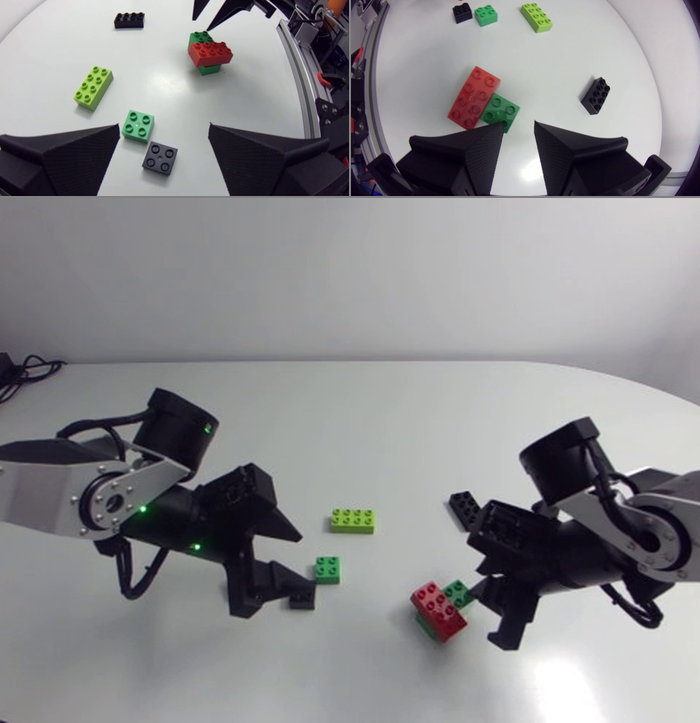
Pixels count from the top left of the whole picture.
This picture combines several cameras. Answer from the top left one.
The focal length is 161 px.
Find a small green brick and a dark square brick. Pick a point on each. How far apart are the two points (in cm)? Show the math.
Small green brick: at (138, 125), depth ≈ 18.1 cm
Dark square brick: at (160, 158), depth ≈ 16.1 cm
Gap across the image ≈ 4.2 cm
Depth gap = 18.1 − 16.1 = 2.0 cm
Distance = √(gap across the image² + depth gap²) = √(4.2² + 2.0²) = 4.7 cm
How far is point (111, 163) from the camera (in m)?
0.17
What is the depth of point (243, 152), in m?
0.07
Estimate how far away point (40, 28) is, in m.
0.34
